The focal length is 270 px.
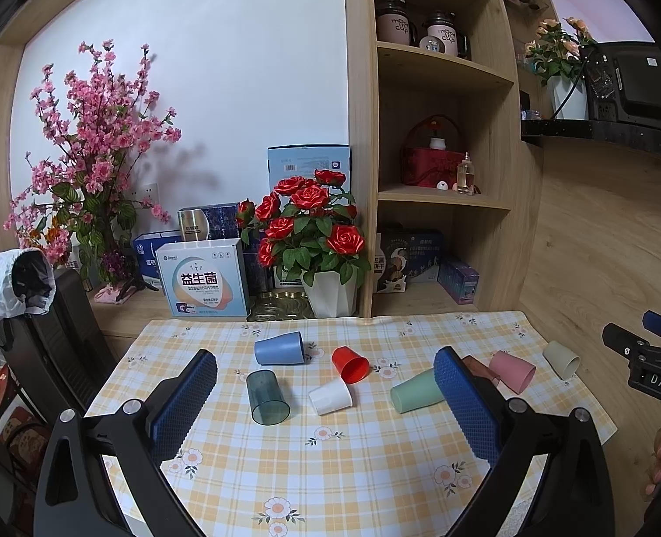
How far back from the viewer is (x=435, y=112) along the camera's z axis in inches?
32.73

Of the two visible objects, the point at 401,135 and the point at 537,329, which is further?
the point at 401,135

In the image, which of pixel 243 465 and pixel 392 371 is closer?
pixel 243 465

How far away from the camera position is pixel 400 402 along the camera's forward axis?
43.7cm

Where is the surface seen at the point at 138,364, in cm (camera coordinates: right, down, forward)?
(-49.7, 24.7, 53.3)

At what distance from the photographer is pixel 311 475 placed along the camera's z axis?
33.8cm

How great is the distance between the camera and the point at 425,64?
52.7cm

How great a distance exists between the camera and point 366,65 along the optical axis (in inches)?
20.27

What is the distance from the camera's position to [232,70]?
759 mm

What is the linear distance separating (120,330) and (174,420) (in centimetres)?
94.3

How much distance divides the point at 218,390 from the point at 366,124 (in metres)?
0.70

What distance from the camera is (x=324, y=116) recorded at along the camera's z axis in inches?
34.12

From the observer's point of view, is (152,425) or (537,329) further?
(537,329)

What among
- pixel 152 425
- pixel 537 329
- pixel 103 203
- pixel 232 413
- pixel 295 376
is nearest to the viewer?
pixel 152 425

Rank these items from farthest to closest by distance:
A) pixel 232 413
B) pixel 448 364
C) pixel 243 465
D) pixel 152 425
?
1. pixel 232 413
2. pixel 243 465
3. pixel 448 364
4. pixel 152 425

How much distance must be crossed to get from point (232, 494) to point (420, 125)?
1.09m

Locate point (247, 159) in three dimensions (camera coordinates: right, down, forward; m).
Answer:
(-0.304, -0.403, 0.909)

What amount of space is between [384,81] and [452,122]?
0.28 m

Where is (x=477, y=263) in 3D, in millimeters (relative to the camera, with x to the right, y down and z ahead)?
(516, -20, 850)

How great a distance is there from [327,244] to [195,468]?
52.4 centimetres

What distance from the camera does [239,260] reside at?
0.77 meters

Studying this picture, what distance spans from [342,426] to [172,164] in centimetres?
105.9

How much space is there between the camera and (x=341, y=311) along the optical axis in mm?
754
